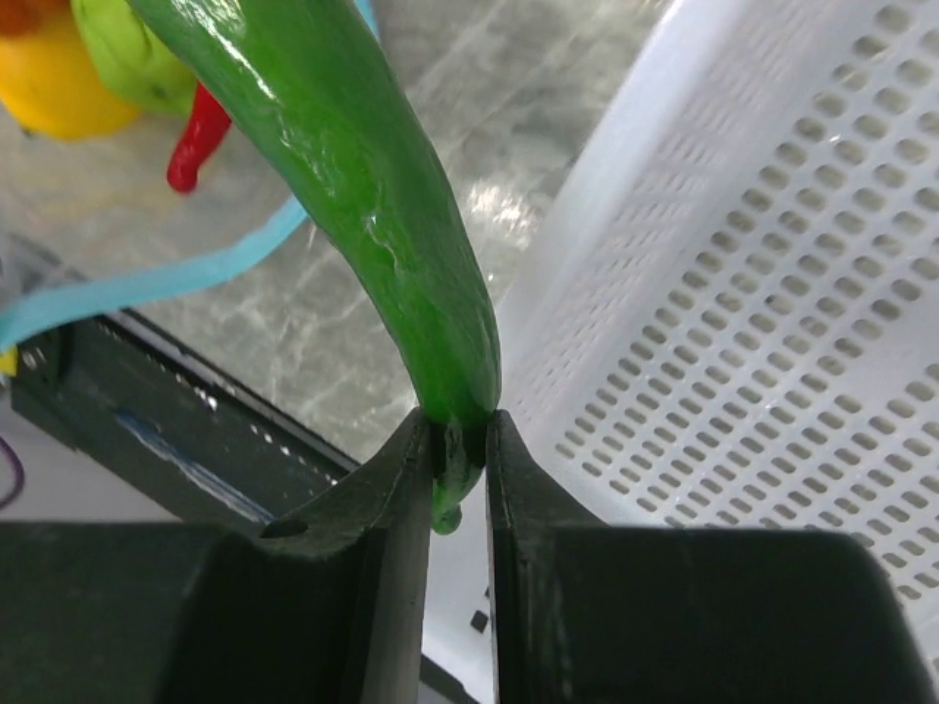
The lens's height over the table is 25.0 centimetres.
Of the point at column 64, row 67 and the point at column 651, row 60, the point at column 651, row 60 is higher.
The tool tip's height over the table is 12.9 centimetres.
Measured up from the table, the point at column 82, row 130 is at 5.1 centimetres.
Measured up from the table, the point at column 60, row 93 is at 6.3 centimetres.
